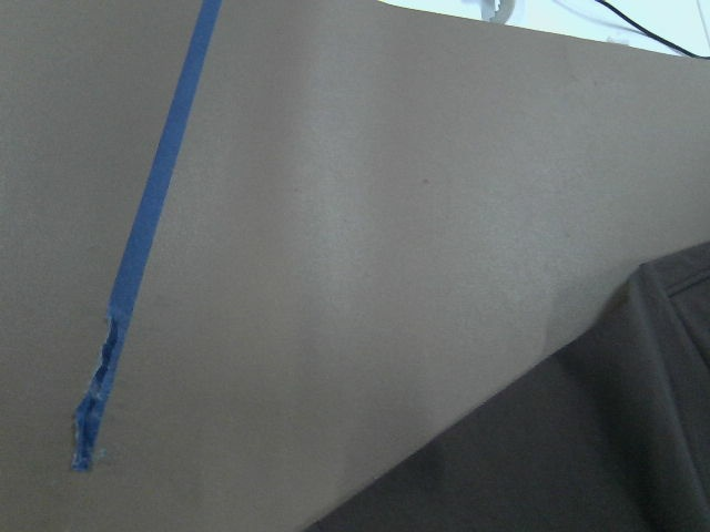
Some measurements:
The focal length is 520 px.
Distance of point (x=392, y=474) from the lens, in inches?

7.5 in

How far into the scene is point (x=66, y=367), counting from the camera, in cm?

19.3 cm

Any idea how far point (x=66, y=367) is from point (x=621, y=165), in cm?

27.3 cm

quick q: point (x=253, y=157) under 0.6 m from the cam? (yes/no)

Yes

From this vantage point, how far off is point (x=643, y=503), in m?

0.197 m

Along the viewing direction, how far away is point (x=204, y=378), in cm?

19.8 cm

